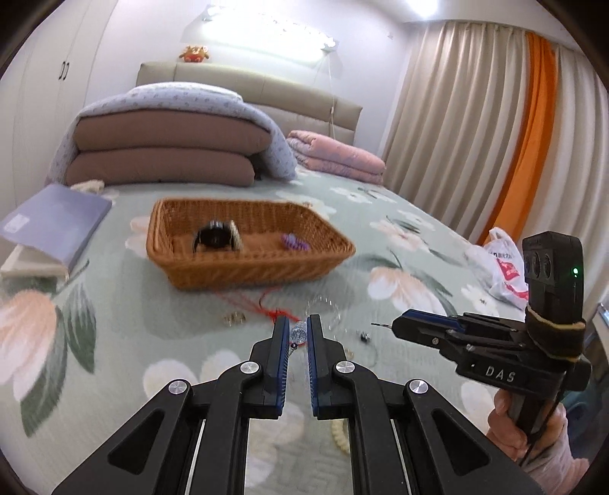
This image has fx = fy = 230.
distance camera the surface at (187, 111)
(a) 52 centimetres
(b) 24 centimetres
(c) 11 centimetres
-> a
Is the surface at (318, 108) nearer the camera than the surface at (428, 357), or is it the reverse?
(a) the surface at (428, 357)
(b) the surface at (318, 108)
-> a
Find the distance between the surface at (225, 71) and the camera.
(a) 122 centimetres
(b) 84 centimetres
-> a
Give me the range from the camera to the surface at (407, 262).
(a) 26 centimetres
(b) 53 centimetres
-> b
